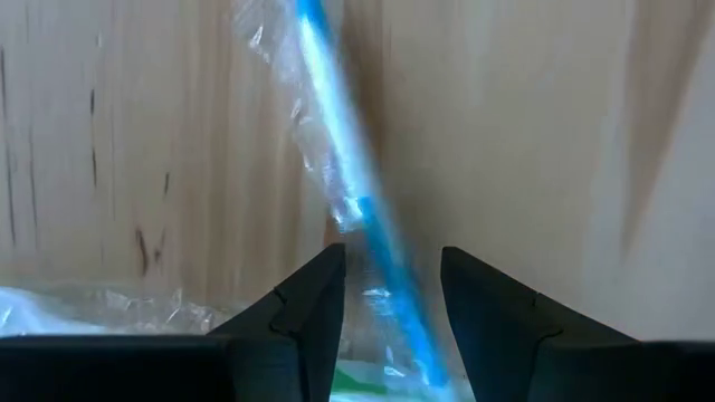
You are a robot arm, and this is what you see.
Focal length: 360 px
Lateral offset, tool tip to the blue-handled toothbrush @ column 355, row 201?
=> left: 1.1 centimetres
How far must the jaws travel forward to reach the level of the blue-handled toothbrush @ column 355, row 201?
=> 0.6 centimetres
